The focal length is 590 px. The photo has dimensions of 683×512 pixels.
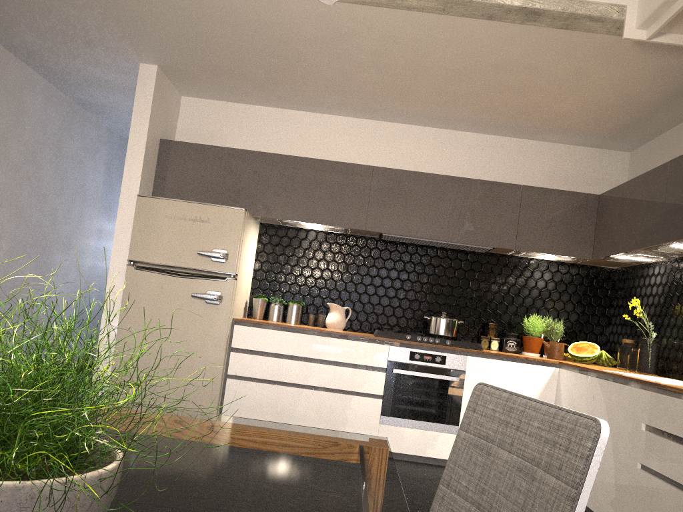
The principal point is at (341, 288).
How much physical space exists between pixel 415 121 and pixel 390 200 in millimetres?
796

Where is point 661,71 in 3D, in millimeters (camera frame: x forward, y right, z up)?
(3550, 1927, 1308)

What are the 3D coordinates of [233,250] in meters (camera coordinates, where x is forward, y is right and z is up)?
(4.38, -0.80, 0.28)

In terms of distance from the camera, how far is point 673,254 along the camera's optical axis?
156 inches

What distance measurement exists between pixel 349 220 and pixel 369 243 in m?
0.41

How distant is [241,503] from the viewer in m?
0.91

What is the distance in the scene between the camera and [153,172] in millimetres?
4726

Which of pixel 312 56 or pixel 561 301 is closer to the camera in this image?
pixel 312 56

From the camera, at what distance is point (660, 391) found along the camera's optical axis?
3.00 metres

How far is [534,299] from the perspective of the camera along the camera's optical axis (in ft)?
16.5

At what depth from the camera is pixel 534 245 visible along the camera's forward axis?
4.70 m

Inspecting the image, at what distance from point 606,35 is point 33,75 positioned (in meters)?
4.46

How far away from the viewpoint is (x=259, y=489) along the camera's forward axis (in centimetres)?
100

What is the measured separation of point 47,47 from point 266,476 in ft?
14.8

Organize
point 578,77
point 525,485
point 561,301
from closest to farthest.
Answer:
point 525,485 → point 578,77 → point 561,301

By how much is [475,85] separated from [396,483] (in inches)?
140

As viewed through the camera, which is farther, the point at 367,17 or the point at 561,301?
the point at 561,301

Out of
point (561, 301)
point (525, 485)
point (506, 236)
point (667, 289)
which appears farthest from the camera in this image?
point (561, 301)

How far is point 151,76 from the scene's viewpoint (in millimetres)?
4523

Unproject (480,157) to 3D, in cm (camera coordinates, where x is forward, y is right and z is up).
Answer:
(509, 120, 113)

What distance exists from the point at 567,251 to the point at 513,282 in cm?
53

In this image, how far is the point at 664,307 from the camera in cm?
415
